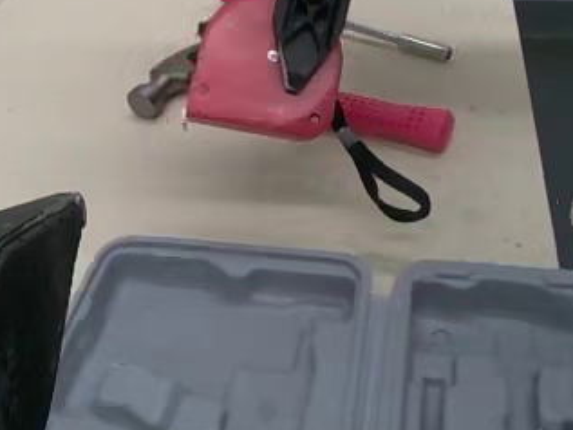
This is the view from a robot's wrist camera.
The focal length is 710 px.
### From point 376,374, how far is point 196,268?
(A) 90 mm (B) 172 mm
A

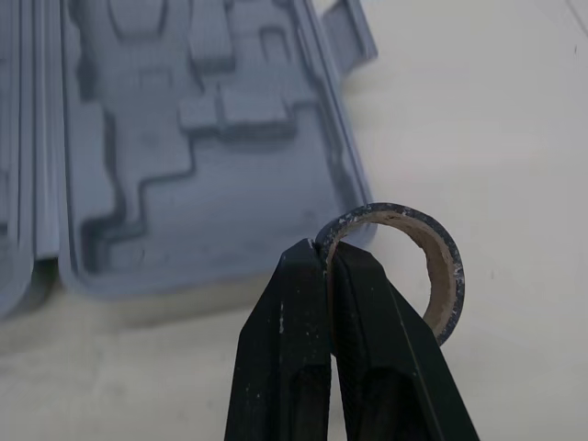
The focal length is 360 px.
### From point 225,56, how far is point 102,285?
(A) 58 mm (B) 117 mm (C) 476 mm (D) 236 mm
B

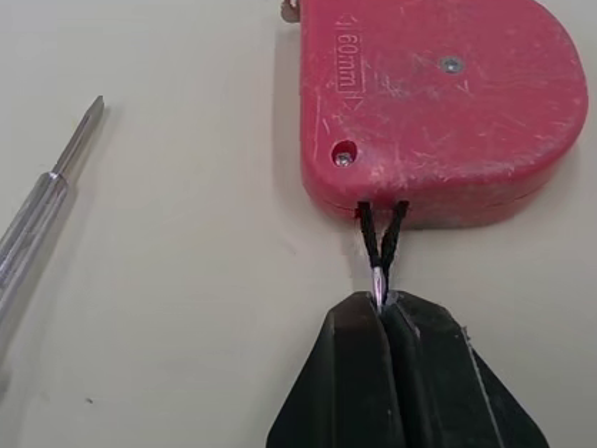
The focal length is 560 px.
### From point 496,154, how far is point 142,183?
(A) 120 mm (B) 40 mm (C) 23 mm (D) 69 mm
D

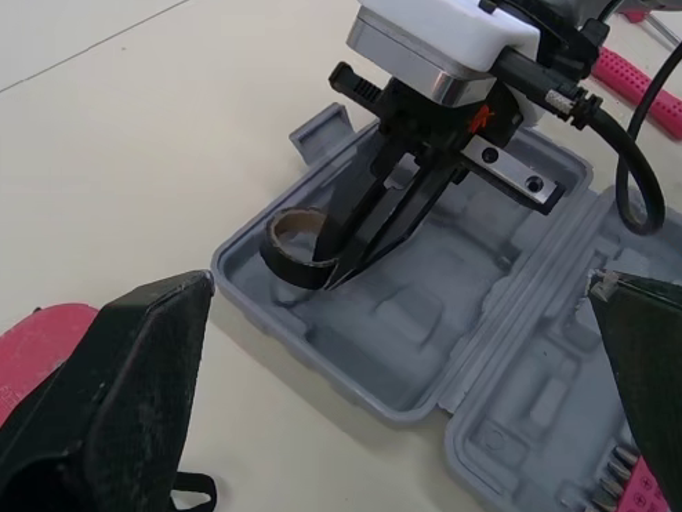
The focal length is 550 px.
### From point 435,29, how far is point 17,329?
(A) 192 mm (B) 116 mm
A

